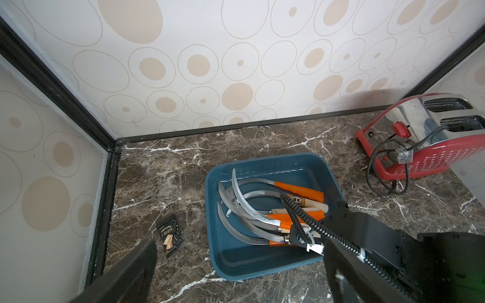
Moving straight along its axis, the tool tip reaches the level of the tray at (236, 258) after 194 mm.
The forward offset of the sickles at (296, 189) from the gripper's fingertips along the tool axis is 334 mm.
Judging by the wrist camera, the tool tip reaches alignment with the tray at (236, 258) by moving down.
Relative to my fingers, the sickles at (296, 189) are on my right.
The lateral move that lines the hand up with the tray at (236, 258) is 11 mm left.
